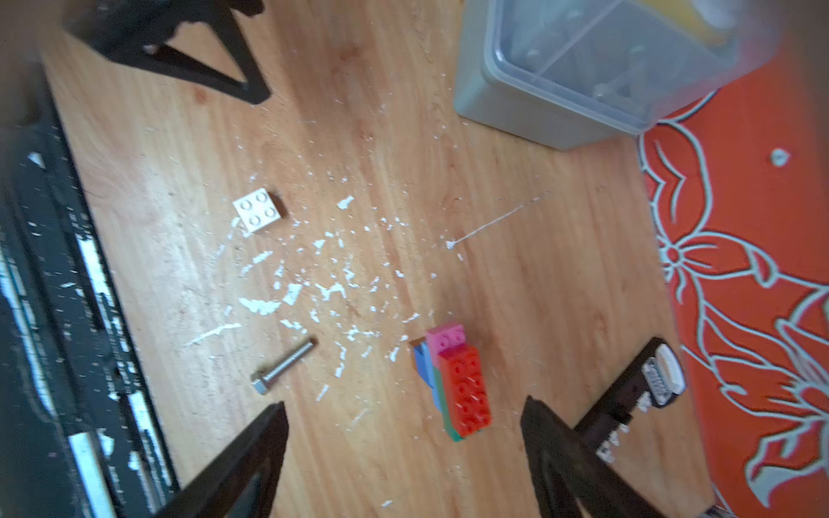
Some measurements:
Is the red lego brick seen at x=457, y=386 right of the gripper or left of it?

right

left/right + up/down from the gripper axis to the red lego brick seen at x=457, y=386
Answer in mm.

right 42 mm and down 115 mm

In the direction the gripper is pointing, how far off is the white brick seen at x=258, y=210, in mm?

217 mm

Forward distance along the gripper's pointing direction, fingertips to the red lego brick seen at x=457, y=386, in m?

0.109 m

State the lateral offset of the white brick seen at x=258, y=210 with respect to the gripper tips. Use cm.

left 15.1 cm

